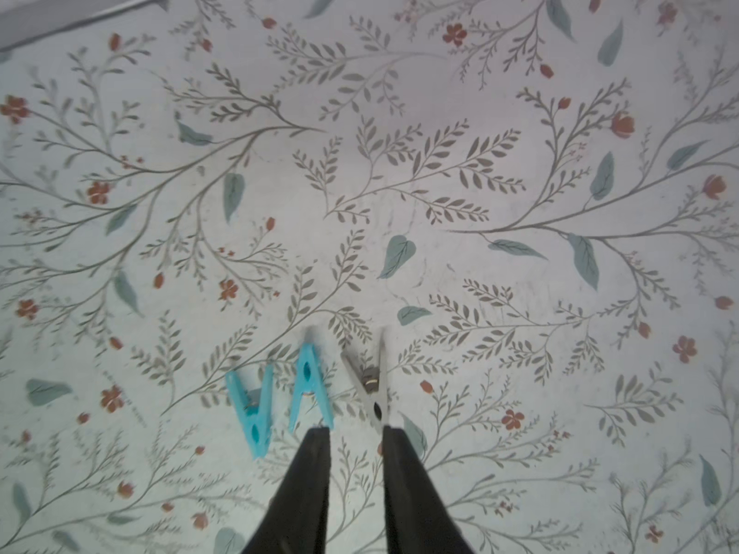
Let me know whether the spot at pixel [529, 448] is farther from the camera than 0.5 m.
no
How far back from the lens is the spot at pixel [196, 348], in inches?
8.4 in
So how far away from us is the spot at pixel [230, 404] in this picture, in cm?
21.6 cm
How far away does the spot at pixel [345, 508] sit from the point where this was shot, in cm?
22.5 cm
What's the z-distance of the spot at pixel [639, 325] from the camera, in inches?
9.0 in
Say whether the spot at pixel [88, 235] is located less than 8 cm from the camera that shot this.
no
